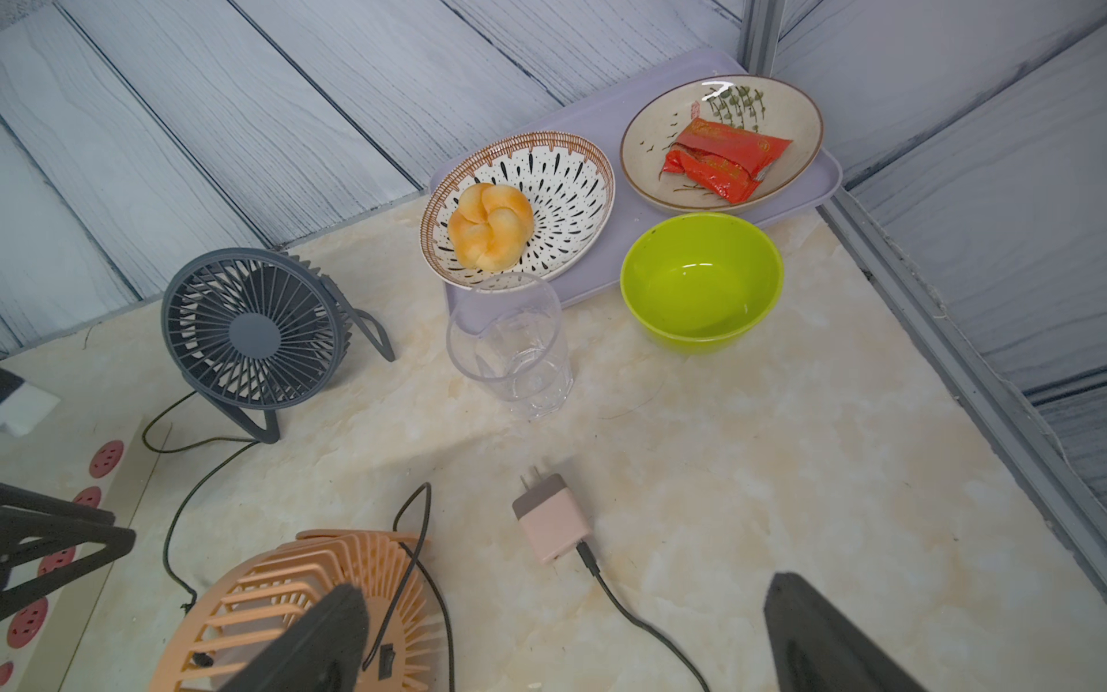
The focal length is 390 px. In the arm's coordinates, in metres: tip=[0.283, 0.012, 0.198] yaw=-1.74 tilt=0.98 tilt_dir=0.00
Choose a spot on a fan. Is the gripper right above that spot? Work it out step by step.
Fan: at (255, 315)
Where the gripper would land: (621, 592)
Error right in the image ≈ -0.273 m
Error up in the image ≈ 0.185 m
Image right, in the arm's axes = (cos(yaw), sin(yaw)) = (cos(-1.74), sin(-1.74)) = (-0.168, -0.986)
Image up, in the arm's axes = (-sin(yaw), cos(yaw)) = (0.986, -0.168)
Move = error right · image right + error up · image up = -0.273 · (-0.168, -0.986) + 0.185 · (0.986, -0.168) = (0.228, 0.238) m
Goal = tip + move = (0.283, 0.012) + (0.228, 0.238) = (0.511, 0.250) m
Length of the move = √(0.228² + 0.238²) = 0.330 m
Lined up (within 0.02 m)? 0.330 ≥ 0.02, so no
